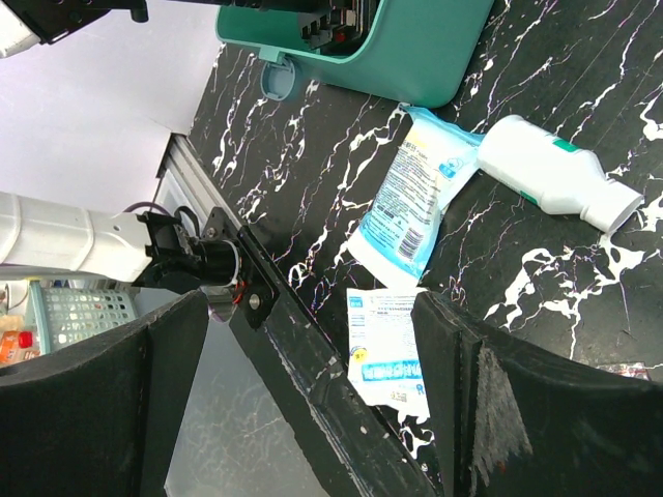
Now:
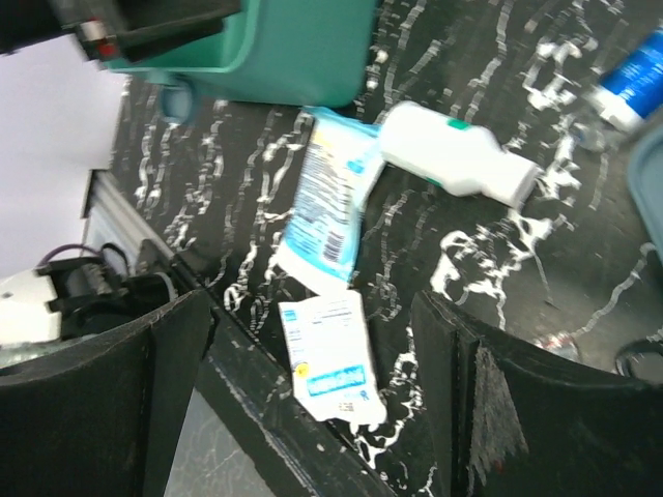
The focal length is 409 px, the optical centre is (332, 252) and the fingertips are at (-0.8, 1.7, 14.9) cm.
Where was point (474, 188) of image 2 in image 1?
[573, 210]
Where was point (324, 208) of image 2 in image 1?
[408, 206]
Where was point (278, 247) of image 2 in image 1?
[350, 235]
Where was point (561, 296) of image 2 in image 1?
[642, 328]
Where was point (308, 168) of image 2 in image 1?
[397, 165]
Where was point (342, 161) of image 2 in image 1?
[434, 162]
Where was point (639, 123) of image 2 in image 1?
out of view
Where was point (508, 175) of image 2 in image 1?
[609, 202]
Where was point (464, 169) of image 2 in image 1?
[563, 189]
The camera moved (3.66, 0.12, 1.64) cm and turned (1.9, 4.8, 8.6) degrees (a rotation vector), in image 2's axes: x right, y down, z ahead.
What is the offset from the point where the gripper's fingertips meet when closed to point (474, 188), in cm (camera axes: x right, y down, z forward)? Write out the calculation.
In image 1: (573, 210)
Lens distortion: small
Without the rotation = (573, 210) rotated by (-1.9, -4.8, -8.6) degrees = (521, 194)
Shift in x = 521 - 474 = 47 px
Pixels from centre = 521 - 332 = 189 px
Depth = (focal length * move right - pixels from centre * move ahead) / shift = (409 * 3.66 - 189 * 1.64) / 47 = (1496.94 - 309.96) / 47 = 1186.98 / 47 = 25.3 cm
Right of the camera = (x - centre x) * depth / focal length = (474 - 332) * 25.3 / 409 = 8.8 cm
Down from the camera = (y - centre y) * depth / focal length = (188 - 252) * 25.3 / 409 = -4.0 cm
From the fingertips = (right, down, depth) - fingertips = (8.8, -4.0, 25.3) - (-0.8, 1.7, 14.9) = (9.6, -5.7, 10.4) cm
Is that point where the fingertips would close? no
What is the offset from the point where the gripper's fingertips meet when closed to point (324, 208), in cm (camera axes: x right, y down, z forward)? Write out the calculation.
In image 1: (408, 206)
Lens distortion: small
Without the rotation = (408, 206) rotated by (-1.9, -4.8, -8.6) degrees = (366, 212)
Shift in x = 366 - 324 = 42 px
Pixels from centre = 366 - 332 = 34 px
Depth = (focal length * move right - pixels from centre * move ahead) / shift = (409 * 3.66 - 34 * 1.64) / 42 = (1496.94 - 55.76) / 42 = 1441.18 / 42 = 34.3 cm
Right of the camera = (x - centre x) * depth / focal length = (324 - 332) * 34.3 / 409 = -0.7 cm
Down from the camera = (y - centre y) * depth / focal length = (208 - 252) * 34.3 / 409 = -3.7 cm
From the fingertips = (right, down, depth) - fingertips = (-0.7, -3.7, 34.3) - (-0.8, 1.7, 14.9) = (0.1, -5.4, 19.4) cm
Is that point where the fingertips would close? no
